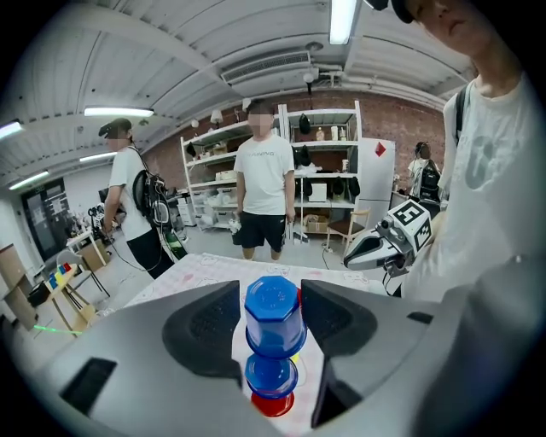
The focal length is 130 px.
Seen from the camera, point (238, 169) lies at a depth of 1091 millimeters.
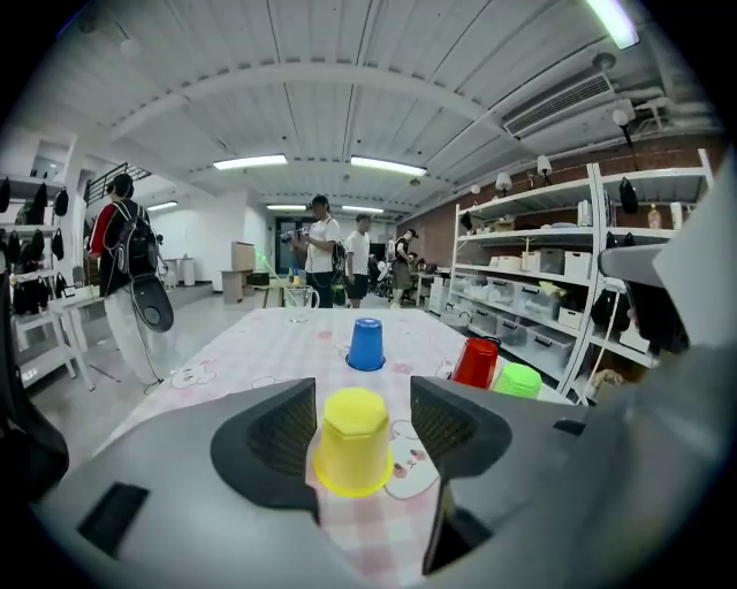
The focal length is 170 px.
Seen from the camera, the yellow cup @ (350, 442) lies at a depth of 90 millimeters.
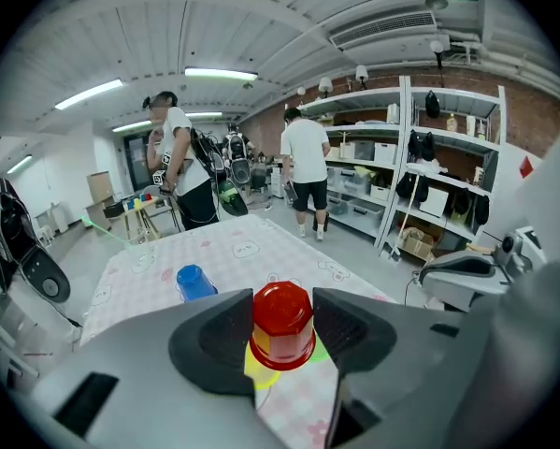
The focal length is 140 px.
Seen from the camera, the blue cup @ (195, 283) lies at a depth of 217 millimeters.
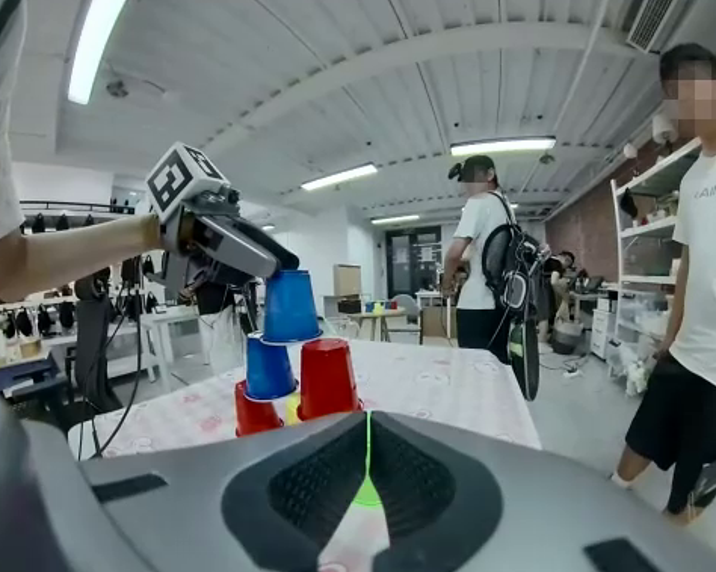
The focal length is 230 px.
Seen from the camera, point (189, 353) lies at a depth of 3119 millimeters.
